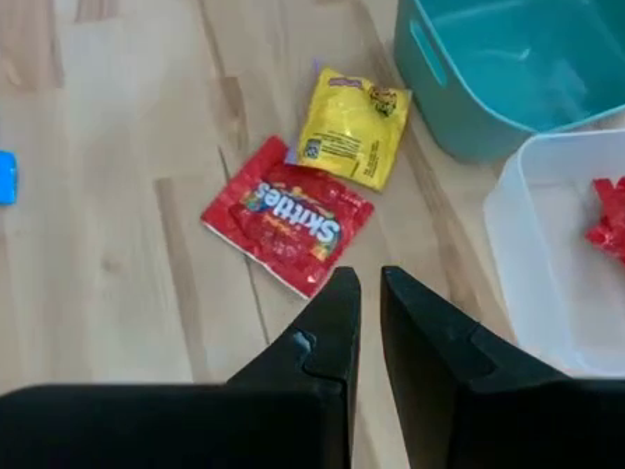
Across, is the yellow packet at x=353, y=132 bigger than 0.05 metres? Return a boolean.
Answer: True
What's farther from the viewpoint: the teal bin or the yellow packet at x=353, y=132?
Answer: The teal bin
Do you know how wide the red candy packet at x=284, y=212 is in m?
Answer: 0.082 metres
